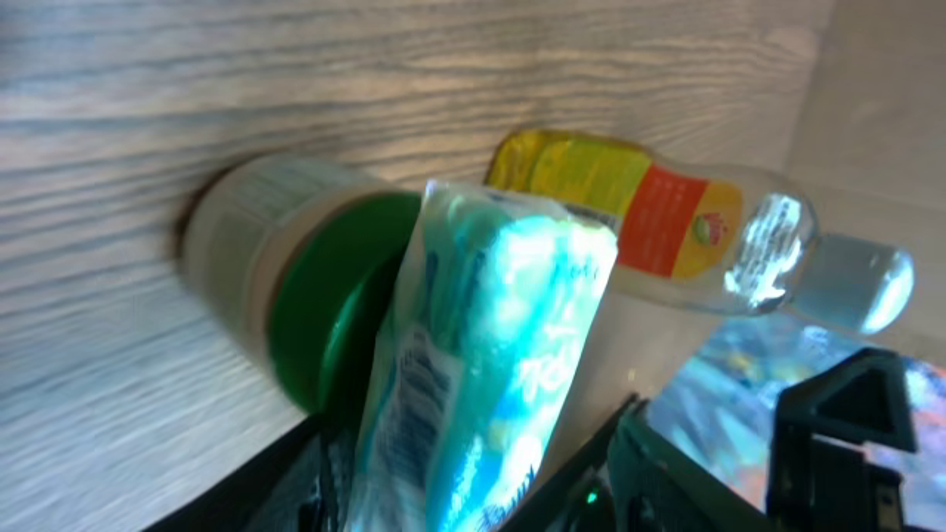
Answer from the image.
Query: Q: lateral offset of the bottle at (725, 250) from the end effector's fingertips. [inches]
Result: right by 4
